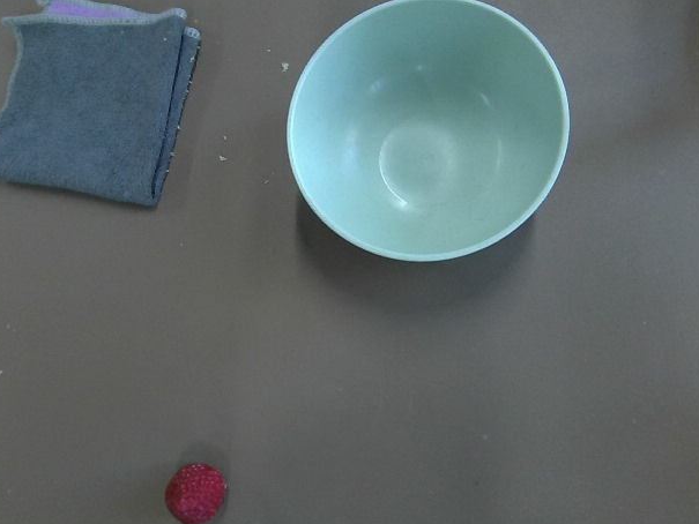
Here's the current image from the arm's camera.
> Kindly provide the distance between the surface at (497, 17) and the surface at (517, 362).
About 7.0in
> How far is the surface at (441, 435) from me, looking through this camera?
About 11.4in
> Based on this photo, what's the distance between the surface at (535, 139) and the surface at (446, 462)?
About 6.9in
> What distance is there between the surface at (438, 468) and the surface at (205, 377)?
About 5.6in
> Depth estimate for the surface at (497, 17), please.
About 10.1in
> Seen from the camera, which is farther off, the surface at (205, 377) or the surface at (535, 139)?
The surface at (205, 377)
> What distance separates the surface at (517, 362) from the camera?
About 11.3in
